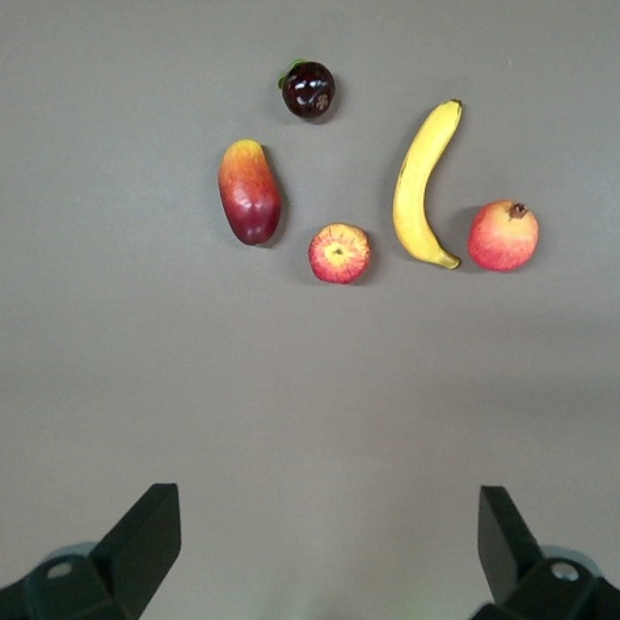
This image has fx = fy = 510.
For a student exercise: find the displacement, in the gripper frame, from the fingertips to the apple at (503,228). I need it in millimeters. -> 163 mm right, 126 mm up, 392 mm forward
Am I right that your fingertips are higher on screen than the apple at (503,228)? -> no
